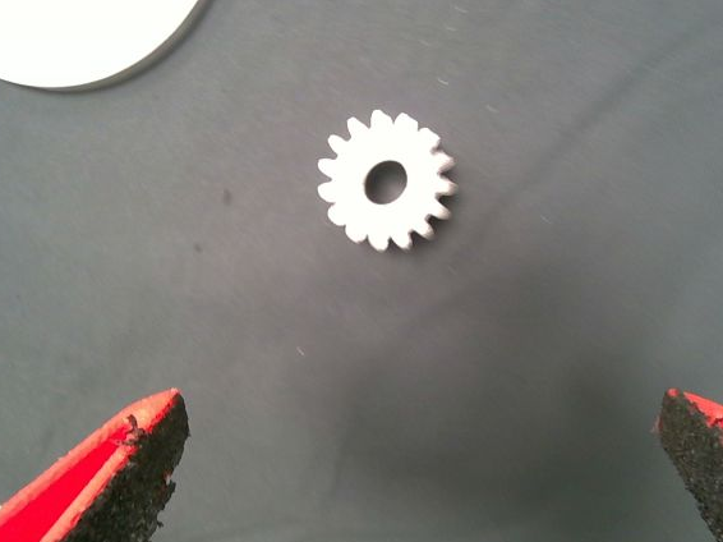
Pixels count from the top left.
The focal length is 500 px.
What's the distance from my viewpoint to the spot at pixel column 576, row 449? (in meters) Leave out the unit.
0.18
Depth to the spot at pixel column 621, row 393, please. (in meters) Leave out the unit.
0.17
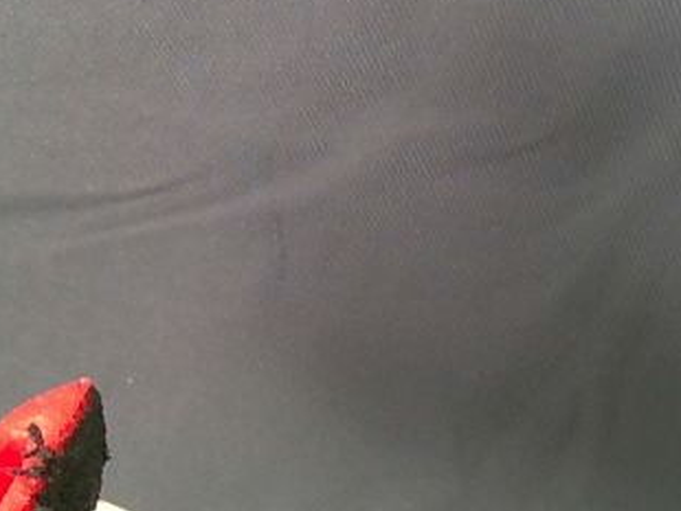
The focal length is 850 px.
What's the distance from my viewpoint to the spot at pixel column 425, row 200? (in meters) Leave out the unit.
0.18
Depth to the spot at pixel column 462, row 419, please. (in meters) Leave out the unit.
0.20
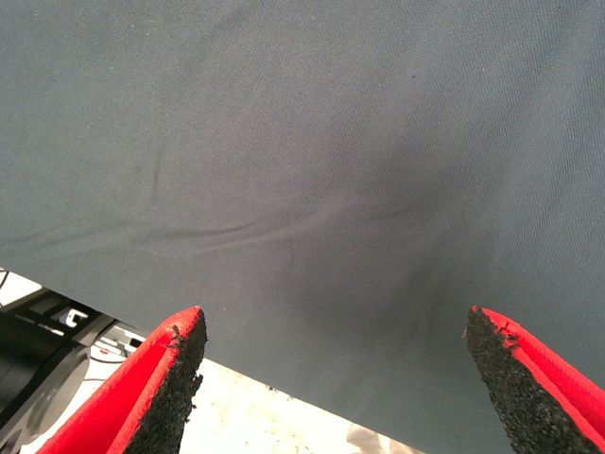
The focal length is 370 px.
What's the distance from my viewpoint to the spot at pixel column 306, row 61? (in meters) Leave out the unit.
0.15
Depth to the spot at pixel column 293, row 293, please. (in meters) Leave out the unit.
0.19
